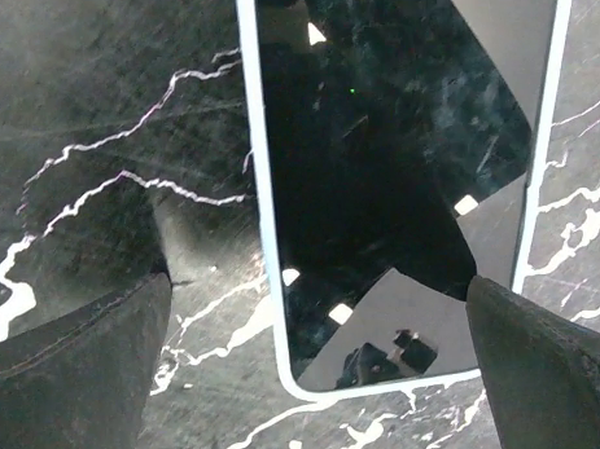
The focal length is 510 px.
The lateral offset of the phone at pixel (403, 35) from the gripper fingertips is 0.8 inches to the right.
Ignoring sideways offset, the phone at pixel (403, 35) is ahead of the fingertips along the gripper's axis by 1.1 inches.
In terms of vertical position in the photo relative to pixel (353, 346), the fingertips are further up.
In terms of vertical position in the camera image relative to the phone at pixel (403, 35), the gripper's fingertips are further down.
